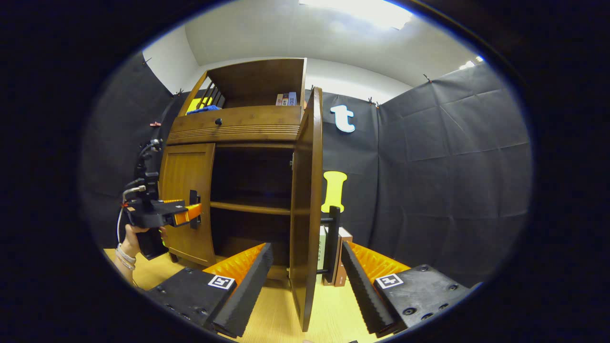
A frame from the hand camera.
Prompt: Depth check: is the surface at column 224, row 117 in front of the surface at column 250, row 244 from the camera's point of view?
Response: yes

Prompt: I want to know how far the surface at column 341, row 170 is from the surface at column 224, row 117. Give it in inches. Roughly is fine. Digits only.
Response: 33

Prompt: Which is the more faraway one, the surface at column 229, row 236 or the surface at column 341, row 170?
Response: surface at column 341, row 170

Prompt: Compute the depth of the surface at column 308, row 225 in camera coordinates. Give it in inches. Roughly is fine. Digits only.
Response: 6

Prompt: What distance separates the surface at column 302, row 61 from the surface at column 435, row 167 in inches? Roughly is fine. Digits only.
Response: 39

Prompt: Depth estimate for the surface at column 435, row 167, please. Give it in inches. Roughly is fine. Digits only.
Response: 25

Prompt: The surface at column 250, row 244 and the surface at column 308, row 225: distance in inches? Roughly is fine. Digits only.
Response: 27

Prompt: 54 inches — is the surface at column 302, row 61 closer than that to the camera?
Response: yes

